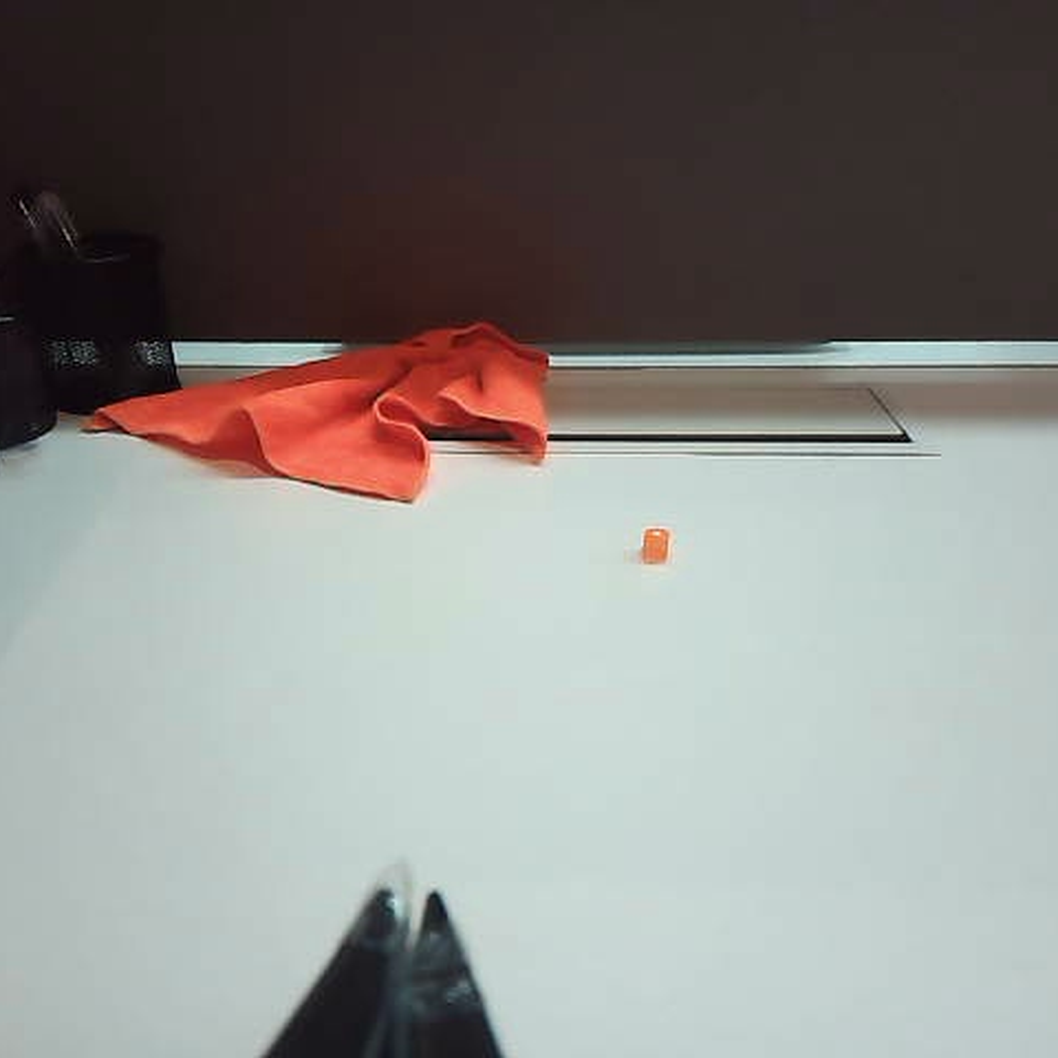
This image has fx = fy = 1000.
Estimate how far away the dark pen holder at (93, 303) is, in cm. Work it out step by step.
Actual span ≈ 11.2 cm
Edges: (83, 238), (117, 400)
Apparent span = √((117 - 83)² + (400 - 238)²) = 166 px
Distance = focal length · actual span / apparent span = 1000 · 11.2 / 166 = 67.5 cm
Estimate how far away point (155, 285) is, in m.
0.661
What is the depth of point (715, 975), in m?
0.272
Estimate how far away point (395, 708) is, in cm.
37.6
